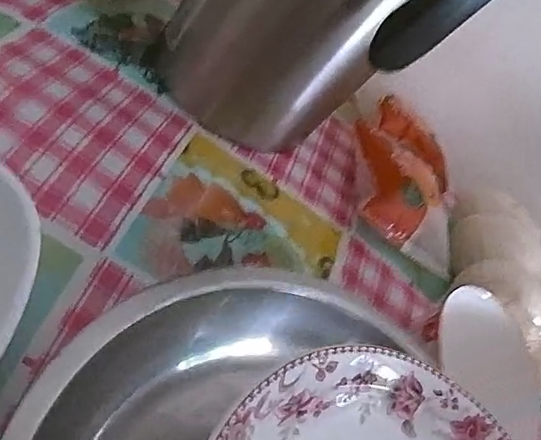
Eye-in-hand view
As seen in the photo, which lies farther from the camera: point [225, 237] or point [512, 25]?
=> point [512, 25]
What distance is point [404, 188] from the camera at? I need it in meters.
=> 0.336
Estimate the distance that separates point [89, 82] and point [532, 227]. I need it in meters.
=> 0.344
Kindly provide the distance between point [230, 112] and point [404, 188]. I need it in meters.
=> 0.122
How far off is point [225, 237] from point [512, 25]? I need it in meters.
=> 0.342
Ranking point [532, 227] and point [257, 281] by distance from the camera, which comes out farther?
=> point [532, 227]
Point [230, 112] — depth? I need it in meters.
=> 0.312
